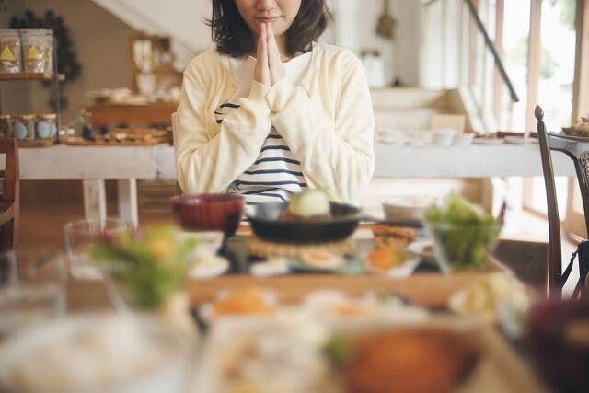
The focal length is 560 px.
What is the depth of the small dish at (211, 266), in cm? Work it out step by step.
Edge pixels: (191, 266), (230, 266)
Actual size ~ 5.8 cm
Apparent size = 230 - 191 = 39 px
Depth = focal length * actual size / apparent size = 560 * 5.8 / 39 = 83.3 cm
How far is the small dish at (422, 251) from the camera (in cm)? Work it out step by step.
Edge pixels: (409, 244), (437, 263)
Actual size ~ 5.9 cm
Apparent size = sqrt((437 - 409)**2 + (263 - 244)**2) = 34 px
Depth = focal length * actual size / apparent size = 560 * 5.9 / 34 = 97.2 cm
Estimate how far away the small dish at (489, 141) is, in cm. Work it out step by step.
Edge pixels: (472, 141), (503, 141)
Actual size ~ 15.1 cm
Apparent size = 503 - 472 = 31 px
Depth = focal length * actual size / apparent size = 560 * 15.1 / 31 = 272.8 cm
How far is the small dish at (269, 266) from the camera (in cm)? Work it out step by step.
Edge pixels: (249, 269), (289, 265)
Actual size ~ 6.1 cm
Apparent size = sqrt((289 - 249)**2 + (269 - 265)**2) = 40 px
Depth = focal length * actual size / apparent size = 560 * 6.1 / 40 = 85.4 cm
